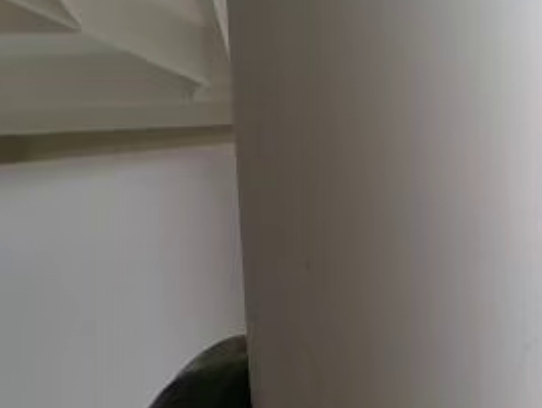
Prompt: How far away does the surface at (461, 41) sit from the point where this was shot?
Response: 66 millimeters

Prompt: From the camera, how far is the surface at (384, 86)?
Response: 65 millimeters

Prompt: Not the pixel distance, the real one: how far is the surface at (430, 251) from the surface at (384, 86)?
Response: 13 millimeters

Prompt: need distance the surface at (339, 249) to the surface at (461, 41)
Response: 19 millimeters

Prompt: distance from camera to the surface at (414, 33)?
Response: 65 millimeters

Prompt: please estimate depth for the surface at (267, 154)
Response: 73 millimeters

